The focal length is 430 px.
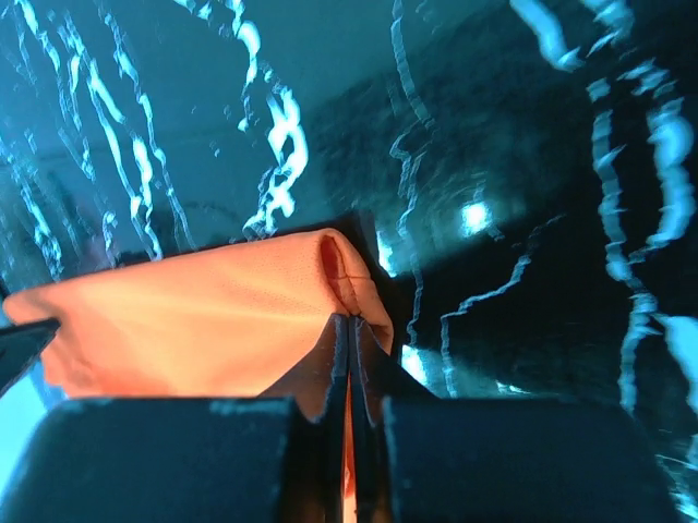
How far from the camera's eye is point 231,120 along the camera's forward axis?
0.511 feet

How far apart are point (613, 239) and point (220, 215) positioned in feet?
0.480

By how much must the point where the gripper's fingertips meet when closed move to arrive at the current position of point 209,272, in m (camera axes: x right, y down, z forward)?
(-0.063, -0.016, 0.043)

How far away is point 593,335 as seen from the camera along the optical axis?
4.00 inches

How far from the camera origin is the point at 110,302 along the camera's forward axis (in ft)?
0.951

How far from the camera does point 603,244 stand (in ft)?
0.306

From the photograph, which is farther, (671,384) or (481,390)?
(481,390)

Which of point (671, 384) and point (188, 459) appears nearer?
point (188, 459)

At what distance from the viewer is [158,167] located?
201mm

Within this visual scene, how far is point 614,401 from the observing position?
0.343ft

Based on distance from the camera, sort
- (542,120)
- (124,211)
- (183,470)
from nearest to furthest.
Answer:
(183,470) → (542,120) → (124,211)

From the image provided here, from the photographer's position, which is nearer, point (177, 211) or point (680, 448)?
point (680, 448)

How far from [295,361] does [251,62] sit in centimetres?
11.5

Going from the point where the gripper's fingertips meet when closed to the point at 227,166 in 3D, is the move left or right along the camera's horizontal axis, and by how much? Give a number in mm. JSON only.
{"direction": "left", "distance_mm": 48}

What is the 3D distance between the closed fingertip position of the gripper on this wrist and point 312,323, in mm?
18

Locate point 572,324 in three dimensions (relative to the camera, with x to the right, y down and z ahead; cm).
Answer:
(5.4, 1.4, 10.4)

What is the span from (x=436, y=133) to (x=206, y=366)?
192 millimetres

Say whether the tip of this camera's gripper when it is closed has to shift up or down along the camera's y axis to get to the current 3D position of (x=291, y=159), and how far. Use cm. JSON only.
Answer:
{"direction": "up", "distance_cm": 5.5}

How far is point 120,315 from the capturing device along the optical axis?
29.1 centimetres

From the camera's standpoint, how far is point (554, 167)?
3.69 inches

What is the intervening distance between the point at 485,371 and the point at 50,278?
434 mm

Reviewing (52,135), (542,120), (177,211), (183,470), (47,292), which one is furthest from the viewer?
(47,292)

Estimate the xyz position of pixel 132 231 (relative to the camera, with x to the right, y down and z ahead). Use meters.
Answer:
(-0.129, -0.020, 0.247)

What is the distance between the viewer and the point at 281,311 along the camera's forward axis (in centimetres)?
17.0

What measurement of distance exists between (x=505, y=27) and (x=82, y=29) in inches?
8.03

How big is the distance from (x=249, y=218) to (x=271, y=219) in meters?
0.013

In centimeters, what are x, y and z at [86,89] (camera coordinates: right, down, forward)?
(-13.8, -9.1, 21.9)
